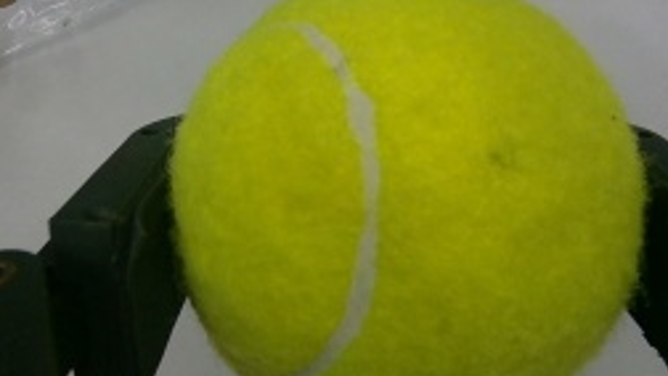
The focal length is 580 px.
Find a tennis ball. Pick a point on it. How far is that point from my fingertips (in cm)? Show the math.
Where the fingertips would meet: pixel (386, 162), depth ~ 11.2 cm
Tennis ball: pixel (406, 168), depth ~ 6.1 cm
Ahead = object depth - fingertip depth = 6.1 - 11.2 = -5.1 cm
Right of the fingertips ~ -0.2 cm
Down from the fingertips ~ -0.3 cm
Straight-line distance = sqrt(ahead**2 + right**2 + down**2) = sqrt((-5.1)**2 + (-0.2)**2 + (-0.3)**2) = 5.1 cm
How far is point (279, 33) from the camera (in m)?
0.071
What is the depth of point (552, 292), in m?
0.062
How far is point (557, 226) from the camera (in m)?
0.063
